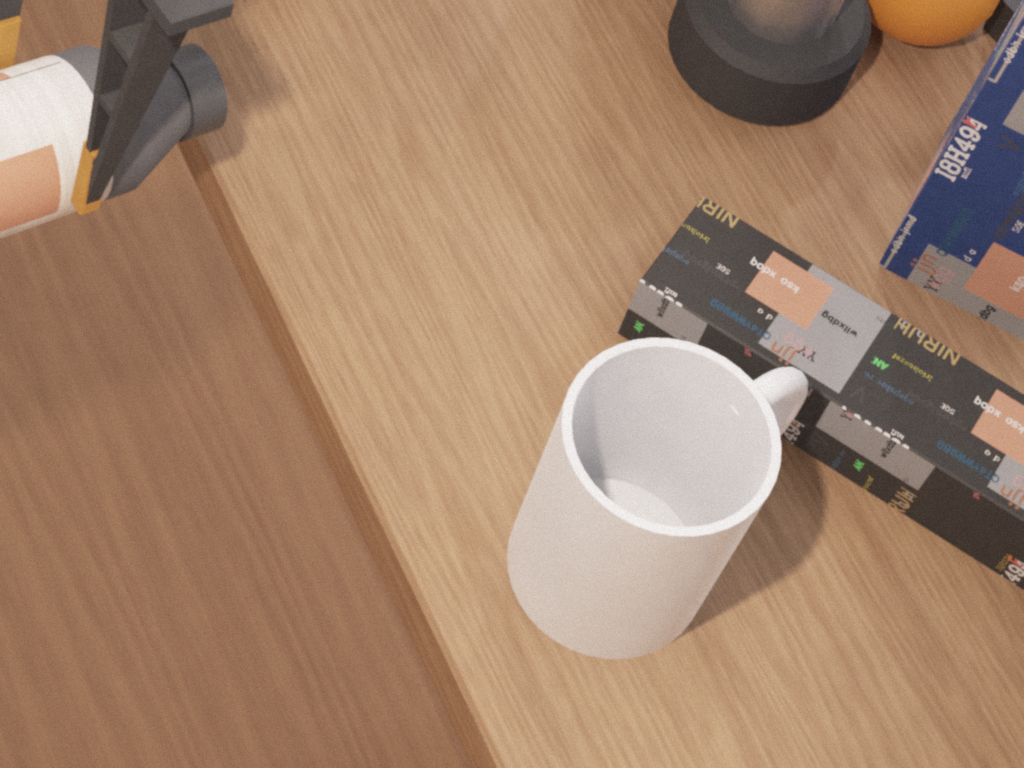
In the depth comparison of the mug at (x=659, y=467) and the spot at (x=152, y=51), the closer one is the spot at (x=152, y=51).
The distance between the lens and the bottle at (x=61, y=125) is 685 mm.
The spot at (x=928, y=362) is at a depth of 794 mm.
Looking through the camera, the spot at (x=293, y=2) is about 872 mm away.
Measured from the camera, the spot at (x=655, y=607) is 721 mm away.
